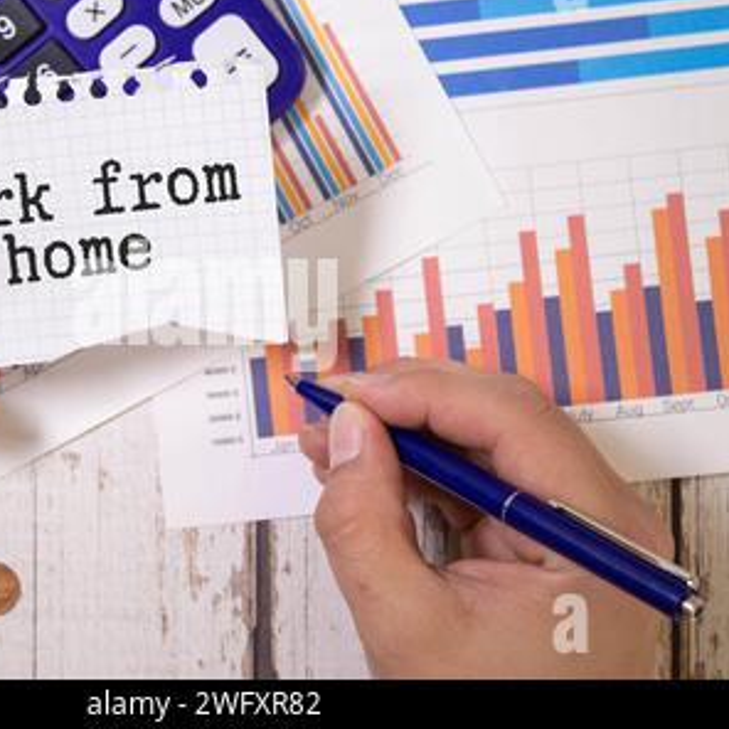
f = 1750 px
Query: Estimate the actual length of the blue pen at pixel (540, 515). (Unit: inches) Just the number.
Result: 4.8
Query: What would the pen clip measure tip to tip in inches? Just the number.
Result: 1.8
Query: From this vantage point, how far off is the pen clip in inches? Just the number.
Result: 17.9
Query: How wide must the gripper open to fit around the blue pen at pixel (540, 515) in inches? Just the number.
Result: 0.4
